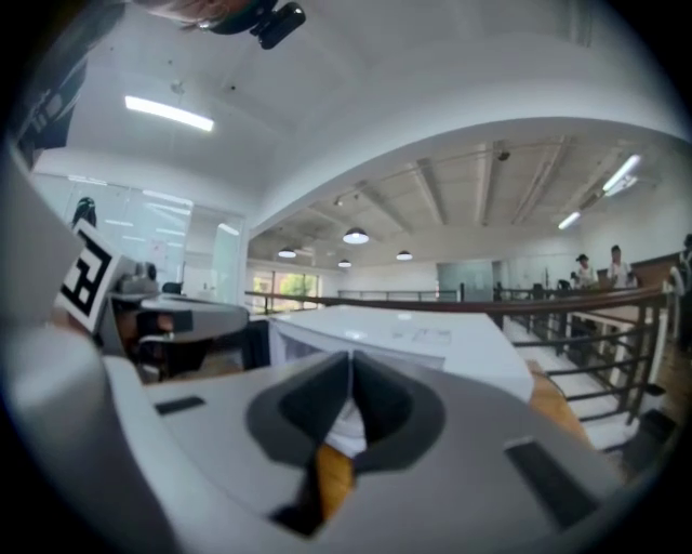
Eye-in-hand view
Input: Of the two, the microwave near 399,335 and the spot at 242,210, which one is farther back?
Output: The spot at 242,210
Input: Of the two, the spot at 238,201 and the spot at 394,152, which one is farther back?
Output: The spot at 238,201
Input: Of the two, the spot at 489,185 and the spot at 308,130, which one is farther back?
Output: The spot at 489,185
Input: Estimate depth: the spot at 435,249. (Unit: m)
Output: 4.74 meters
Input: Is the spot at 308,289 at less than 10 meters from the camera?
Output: Yep
